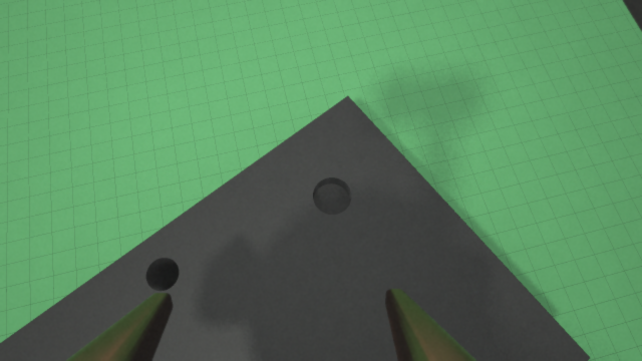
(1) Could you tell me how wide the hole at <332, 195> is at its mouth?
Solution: roughly 1.8 cm
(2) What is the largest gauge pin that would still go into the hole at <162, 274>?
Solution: roughly 1.4 cm
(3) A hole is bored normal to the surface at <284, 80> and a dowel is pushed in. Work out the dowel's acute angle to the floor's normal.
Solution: roughly 0°
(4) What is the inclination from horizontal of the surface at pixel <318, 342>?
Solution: roughly 0°
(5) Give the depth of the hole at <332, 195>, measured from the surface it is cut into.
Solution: roughly 1.0 cm
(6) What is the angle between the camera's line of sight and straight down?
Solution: roughly 18°
